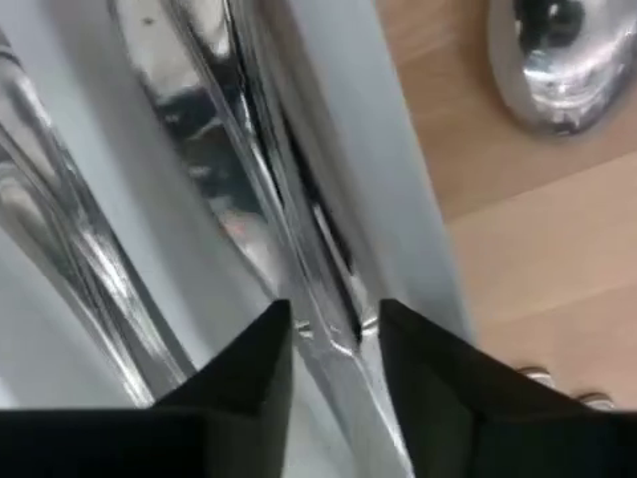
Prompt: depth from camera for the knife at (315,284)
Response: About 5.3 inches

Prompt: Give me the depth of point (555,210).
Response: About 5.2 inches

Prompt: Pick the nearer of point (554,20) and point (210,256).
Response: Point (554,20)

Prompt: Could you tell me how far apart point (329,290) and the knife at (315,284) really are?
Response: About 0.2 inches

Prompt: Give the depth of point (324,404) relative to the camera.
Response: About 6.2 inches

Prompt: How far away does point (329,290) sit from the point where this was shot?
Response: About 5.3 inches

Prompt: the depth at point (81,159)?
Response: About 4.0 inches

